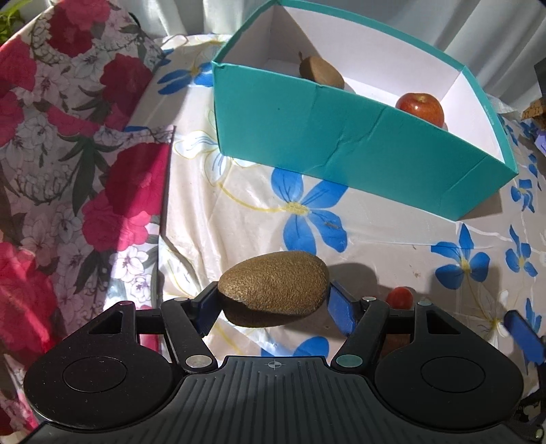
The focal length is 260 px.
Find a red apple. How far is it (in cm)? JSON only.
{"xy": [421, 107], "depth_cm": 25.6}
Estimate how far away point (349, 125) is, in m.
0.177
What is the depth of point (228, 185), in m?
0.239
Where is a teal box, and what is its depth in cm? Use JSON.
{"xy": [341, 150], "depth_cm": 20.6}
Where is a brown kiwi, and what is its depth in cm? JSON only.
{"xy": [273, 289], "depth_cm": 12.6}
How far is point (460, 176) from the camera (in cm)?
18.5
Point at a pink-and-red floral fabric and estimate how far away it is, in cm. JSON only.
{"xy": [78, 154], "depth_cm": 20.9}
